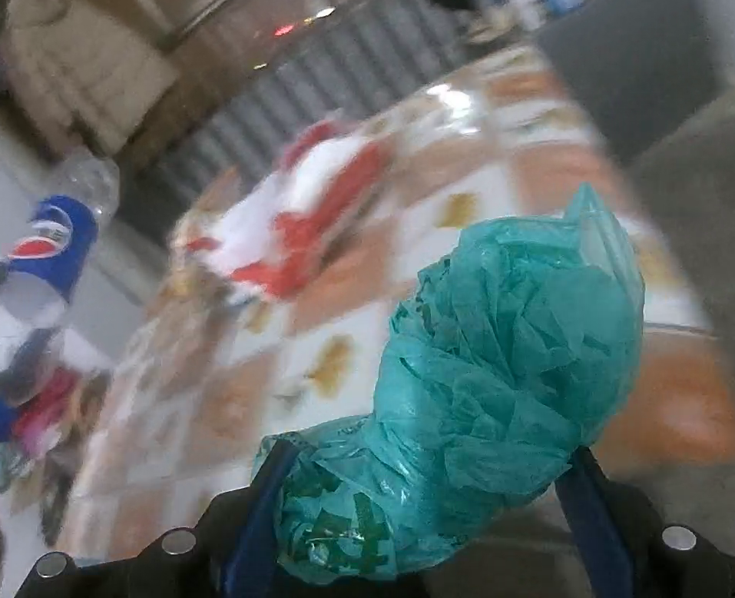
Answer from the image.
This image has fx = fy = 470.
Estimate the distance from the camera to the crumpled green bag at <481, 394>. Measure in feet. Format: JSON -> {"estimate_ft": 0.3}
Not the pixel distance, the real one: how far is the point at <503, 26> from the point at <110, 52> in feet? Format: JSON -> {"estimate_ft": 5.4}
